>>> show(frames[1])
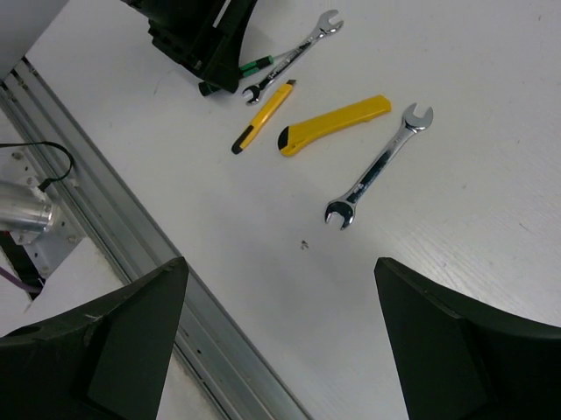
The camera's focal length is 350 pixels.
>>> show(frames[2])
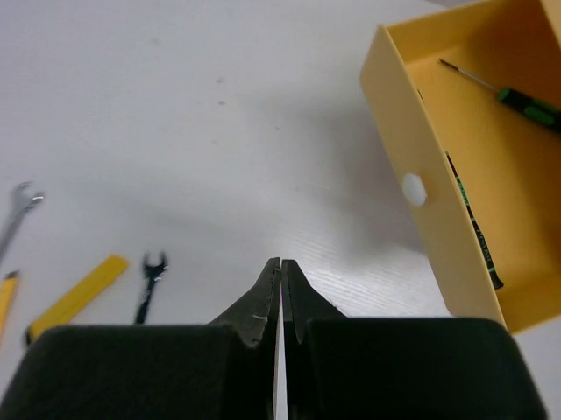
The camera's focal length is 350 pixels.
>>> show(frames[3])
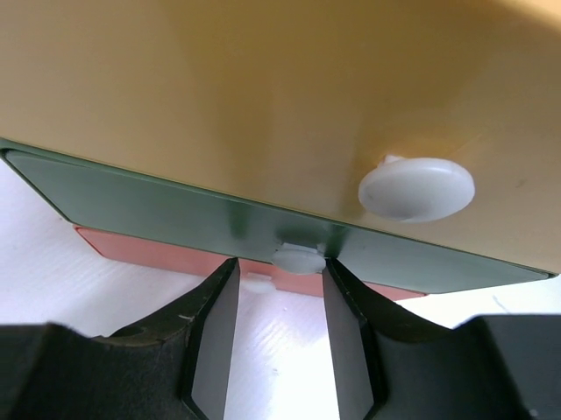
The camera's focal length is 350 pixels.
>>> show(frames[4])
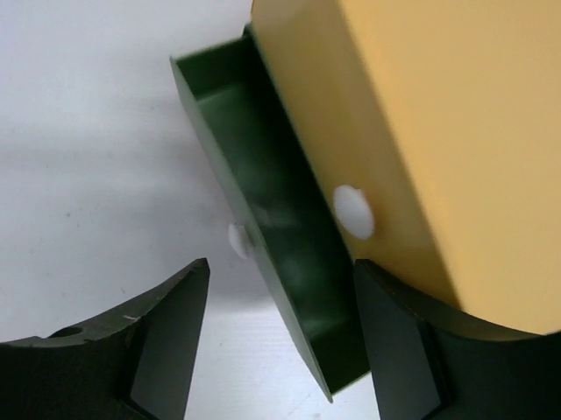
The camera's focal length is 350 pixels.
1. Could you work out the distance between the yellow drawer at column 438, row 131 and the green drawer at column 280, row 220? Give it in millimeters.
162 millimetres.
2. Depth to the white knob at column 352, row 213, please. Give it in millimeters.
127 millimetres.
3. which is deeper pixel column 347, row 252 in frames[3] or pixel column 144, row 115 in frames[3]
Pixel column 347, row 252 in frames[3].
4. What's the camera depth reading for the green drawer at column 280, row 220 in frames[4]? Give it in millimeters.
251 millimetres.
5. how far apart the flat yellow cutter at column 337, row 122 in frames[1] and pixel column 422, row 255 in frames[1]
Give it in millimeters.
161 millimetres.
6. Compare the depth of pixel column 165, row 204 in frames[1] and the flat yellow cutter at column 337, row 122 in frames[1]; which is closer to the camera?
The flat yellow cutter at column 337, row 122 in frames[1].
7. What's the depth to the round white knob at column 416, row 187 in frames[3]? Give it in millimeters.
66 millimetres.
